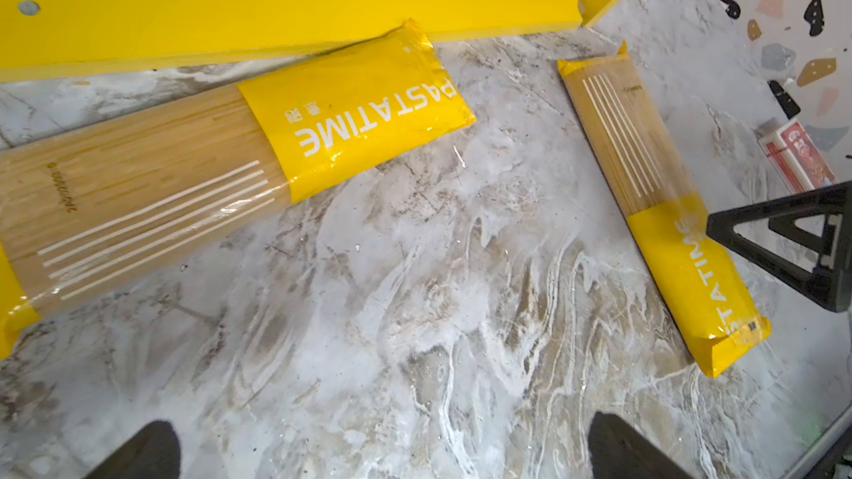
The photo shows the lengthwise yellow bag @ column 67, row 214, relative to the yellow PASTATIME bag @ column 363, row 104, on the left.
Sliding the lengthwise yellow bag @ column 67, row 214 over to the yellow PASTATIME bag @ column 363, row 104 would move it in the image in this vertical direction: up.
